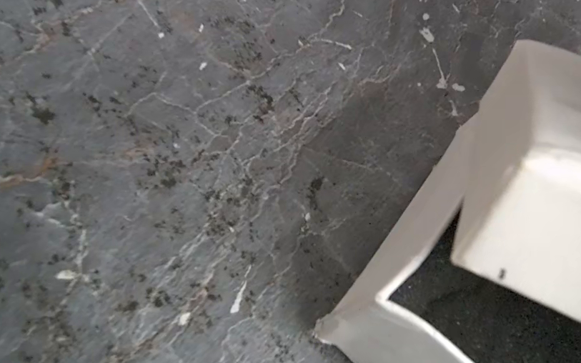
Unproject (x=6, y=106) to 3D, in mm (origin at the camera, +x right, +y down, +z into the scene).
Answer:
(-63, -15, 123)

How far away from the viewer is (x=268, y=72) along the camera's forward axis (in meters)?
0.14

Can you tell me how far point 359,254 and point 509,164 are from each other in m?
0.06

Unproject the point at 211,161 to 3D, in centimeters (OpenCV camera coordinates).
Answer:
(-1.8, -0.4, 12.5)

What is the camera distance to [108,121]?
125mm

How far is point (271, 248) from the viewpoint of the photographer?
11.9 centimetres

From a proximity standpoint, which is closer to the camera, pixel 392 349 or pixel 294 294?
pixel 392 349

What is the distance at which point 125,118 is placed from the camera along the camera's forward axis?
126 mm

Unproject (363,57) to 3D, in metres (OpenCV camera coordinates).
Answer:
(0.024, -0.036, 0.149)

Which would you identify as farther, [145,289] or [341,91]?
[341,91]

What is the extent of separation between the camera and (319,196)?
12.7cm

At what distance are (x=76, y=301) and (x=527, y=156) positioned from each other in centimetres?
9.2

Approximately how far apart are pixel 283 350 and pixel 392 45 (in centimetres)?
9.5

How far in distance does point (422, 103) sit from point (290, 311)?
0.241ft

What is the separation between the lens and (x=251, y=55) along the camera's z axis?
14.1cm

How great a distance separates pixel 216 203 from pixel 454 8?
108 millimetres

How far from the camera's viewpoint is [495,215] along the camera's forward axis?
65 mm

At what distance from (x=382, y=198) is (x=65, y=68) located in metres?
0.08

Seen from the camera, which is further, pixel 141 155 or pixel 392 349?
pixel 141 155

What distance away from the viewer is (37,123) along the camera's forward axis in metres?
0.12

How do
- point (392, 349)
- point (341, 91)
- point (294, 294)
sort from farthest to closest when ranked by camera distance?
point (341, 91) → point (294, 294) → point (392, 349)

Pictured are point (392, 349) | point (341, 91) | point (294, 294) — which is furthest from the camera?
point (341, 91)

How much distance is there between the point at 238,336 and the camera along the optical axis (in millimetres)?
109
